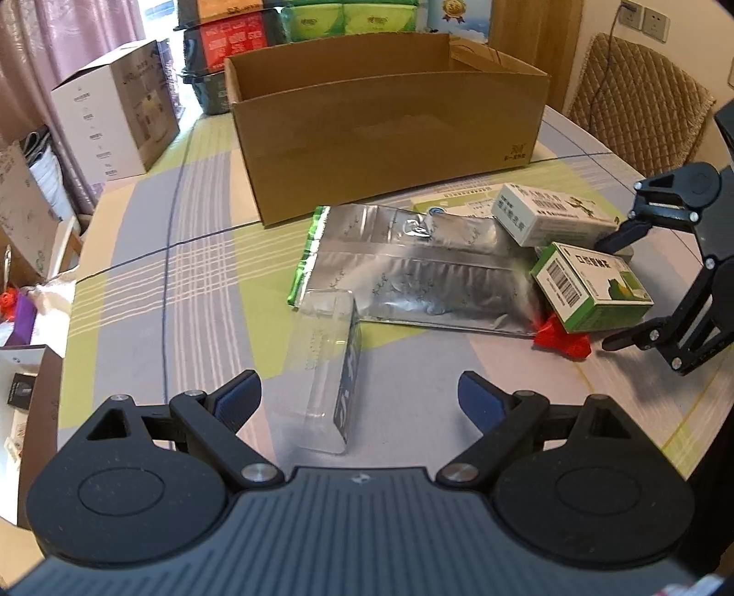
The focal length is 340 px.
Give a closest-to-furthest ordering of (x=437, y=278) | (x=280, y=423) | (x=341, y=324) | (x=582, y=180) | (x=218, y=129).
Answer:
(x=341, y=324) < (x=280, y=423) < (x=437, y=278) < (x=582, y=180) < (x=218, y=129)

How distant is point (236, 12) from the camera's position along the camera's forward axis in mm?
372

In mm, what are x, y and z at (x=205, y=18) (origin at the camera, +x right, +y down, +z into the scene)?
(-239, -422, 359)

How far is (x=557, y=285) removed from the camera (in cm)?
19.8

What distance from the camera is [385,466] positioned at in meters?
0.183

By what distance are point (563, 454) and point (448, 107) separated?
30.6 centimetres

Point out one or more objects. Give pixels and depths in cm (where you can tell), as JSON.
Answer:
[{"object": "red scrap", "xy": [562, 339]}, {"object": "white carton", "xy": [115, 110], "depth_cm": 31.4}, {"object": "table", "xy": [175, 284], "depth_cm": 27.7}, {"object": "open cardboard box", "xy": [390, 133], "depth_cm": 28.4}, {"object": "padded chair", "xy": [642, 101]}, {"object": "silver foil bag", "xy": [413, 266], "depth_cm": 22.2}]

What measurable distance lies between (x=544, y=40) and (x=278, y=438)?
1.132m

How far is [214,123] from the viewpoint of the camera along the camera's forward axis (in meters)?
0.490

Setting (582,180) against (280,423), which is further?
(582,180)

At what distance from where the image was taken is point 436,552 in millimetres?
40

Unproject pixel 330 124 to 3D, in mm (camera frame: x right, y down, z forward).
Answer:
(-25, -137, 257)

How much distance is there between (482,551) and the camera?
3.9 cm

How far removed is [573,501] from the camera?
0.044 m

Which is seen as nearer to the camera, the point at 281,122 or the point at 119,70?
the point at 281,122

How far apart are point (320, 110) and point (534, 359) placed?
0.249 meters

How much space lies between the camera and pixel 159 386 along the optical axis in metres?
0.215

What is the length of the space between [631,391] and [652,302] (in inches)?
2.93
